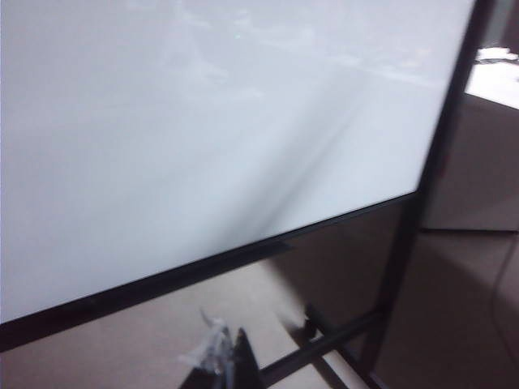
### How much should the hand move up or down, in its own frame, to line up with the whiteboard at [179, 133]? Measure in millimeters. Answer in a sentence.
For the arm to point straight at the whiteboard at [179, 133], its up/down shift in gripper coordinates is 59 millimeters down.

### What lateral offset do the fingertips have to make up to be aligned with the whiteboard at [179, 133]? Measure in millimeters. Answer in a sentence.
Measured sideways from the fingers, the position of the whiteboard is 91 millimeters left.

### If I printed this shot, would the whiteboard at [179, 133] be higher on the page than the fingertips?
Yes.

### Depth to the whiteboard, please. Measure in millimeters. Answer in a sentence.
The distance between the lens and the whiteboard is 411 millimeters.

